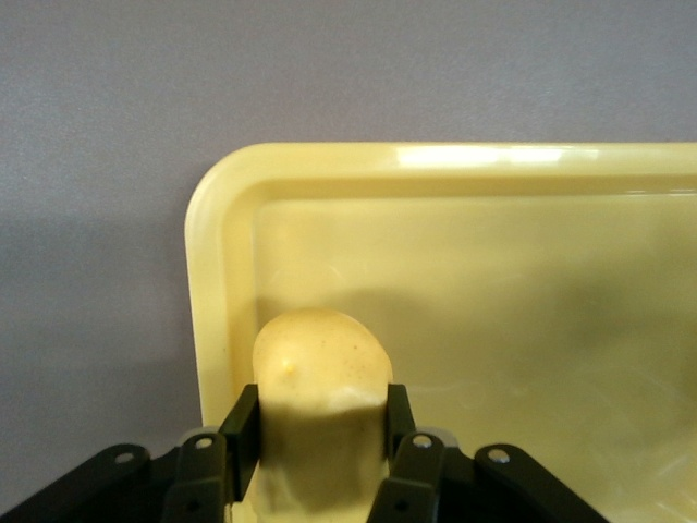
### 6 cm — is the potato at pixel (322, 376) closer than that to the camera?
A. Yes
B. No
B

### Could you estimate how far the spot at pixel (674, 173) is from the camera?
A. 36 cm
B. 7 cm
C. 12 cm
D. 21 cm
D

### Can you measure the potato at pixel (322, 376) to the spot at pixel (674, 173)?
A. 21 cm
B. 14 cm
A

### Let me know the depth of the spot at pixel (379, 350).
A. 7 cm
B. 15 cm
B

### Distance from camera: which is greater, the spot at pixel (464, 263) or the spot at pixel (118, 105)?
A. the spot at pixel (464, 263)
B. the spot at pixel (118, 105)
A

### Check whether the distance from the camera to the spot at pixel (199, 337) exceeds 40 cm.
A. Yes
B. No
B

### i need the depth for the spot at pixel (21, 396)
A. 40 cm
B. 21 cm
B

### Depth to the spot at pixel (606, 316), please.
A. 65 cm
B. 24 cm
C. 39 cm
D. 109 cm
B

